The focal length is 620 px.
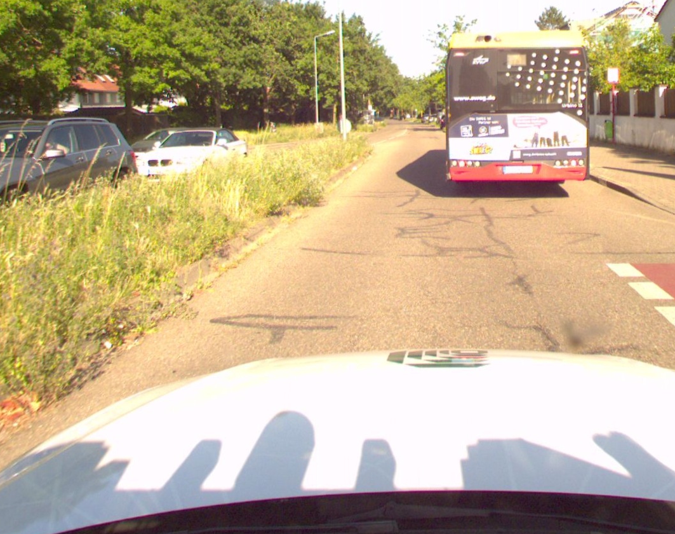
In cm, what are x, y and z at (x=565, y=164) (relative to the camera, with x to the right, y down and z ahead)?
(392, -166, 1010)

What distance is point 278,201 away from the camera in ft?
29.3

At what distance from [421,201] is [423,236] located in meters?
3.11

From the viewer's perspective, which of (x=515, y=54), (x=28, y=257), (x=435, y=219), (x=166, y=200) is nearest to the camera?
(x=28, y=257)

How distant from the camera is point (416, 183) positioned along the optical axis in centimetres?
1389

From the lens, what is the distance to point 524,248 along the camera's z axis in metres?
6.99

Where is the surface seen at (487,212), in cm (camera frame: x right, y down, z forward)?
(239, -81, 962)

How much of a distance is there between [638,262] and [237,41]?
1828 inches

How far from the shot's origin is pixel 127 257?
550cm

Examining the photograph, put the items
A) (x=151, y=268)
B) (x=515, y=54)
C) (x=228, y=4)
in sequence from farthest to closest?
(x=228, y=4), (x=515, y=54), (x=151, y=268)

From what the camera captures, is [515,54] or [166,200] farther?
[515,54]

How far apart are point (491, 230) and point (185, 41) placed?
33.0 metres

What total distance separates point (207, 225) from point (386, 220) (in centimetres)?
296

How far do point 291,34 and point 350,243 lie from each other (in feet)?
180

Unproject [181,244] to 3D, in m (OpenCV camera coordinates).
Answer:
(-1.52, -0.26, 6.56)

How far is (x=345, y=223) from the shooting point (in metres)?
9.13

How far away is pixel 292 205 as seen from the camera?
9545 mm

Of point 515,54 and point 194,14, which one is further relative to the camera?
point 194,14

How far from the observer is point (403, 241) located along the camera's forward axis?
25.0 ft

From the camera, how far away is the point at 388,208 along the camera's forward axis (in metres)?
10.2

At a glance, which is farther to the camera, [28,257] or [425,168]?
[425,168]

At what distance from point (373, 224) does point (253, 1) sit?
184 feet

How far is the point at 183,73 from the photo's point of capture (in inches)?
1487
